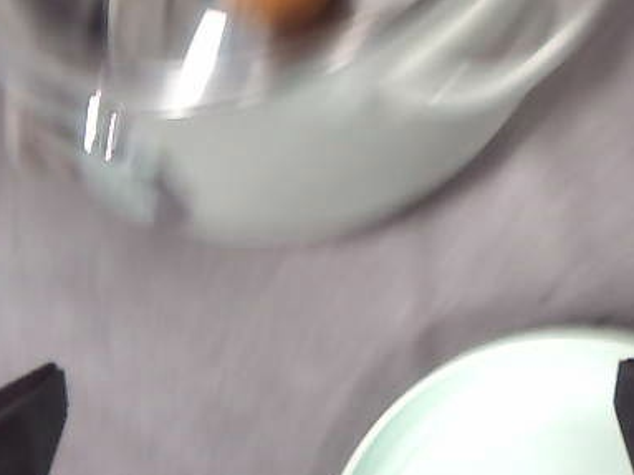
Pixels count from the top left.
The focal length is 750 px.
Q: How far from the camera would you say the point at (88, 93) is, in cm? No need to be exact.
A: The z-distance from the camera to the point at (88, 93) is 26 centimeters.
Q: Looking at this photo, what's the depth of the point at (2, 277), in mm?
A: The camera sees the point at (2, 277) at a depth of 401 millimeters.
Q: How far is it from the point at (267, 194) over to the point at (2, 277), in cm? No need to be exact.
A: Measured in 3D, the distance from the point at (267, 194) to the point at (2, 277) is 19 centimeters.
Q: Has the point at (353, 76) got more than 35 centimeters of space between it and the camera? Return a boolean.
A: false
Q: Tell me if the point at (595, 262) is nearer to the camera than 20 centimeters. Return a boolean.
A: false
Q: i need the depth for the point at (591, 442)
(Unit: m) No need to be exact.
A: The camera is separated from the point at (591, 442) by 0.29 meters.
